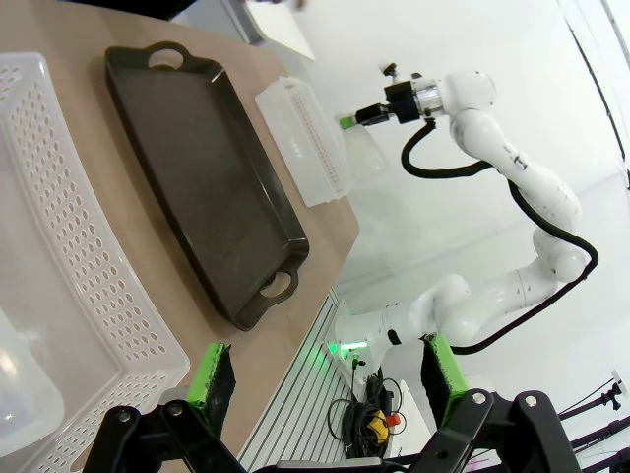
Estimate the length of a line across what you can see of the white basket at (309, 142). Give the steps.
Actual size: about 28.5 cm
Edge pixels: (279, 78), (337, 198)
Size in the image = sqrt((337 - 279)^2 + (198 - 78)^2) = 133 px
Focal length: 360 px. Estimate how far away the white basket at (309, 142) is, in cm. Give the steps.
Distance = focal length * actual size / size in the image = 360 * 28.5 / 133 = 77.1 cm
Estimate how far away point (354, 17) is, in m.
1.365
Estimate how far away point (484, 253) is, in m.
1.640
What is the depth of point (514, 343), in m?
1.604
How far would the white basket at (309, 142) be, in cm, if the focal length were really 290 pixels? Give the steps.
Distance = focal length * actual size / size in the image = 290 * 28.5 / 133 = 62.1 cm
